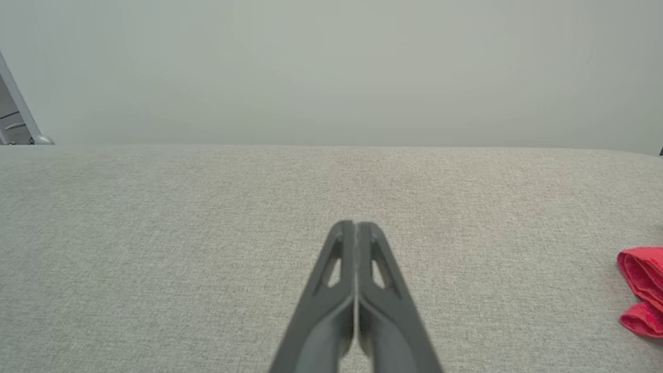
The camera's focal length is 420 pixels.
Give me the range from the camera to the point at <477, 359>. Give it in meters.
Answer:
Close to 0.250m.
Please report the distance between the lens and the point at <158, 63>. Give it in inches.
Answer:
Roughly 28.6in from the viewpoint.
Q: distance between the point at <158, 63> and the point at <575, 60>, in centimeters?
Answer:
Around 66.0cm, point to point.
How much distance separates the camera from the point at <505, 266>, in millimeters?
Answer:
312mm.
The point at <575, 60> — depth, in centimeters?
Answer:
That's 57.6cm.
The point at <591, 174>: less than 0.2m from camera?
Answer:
No
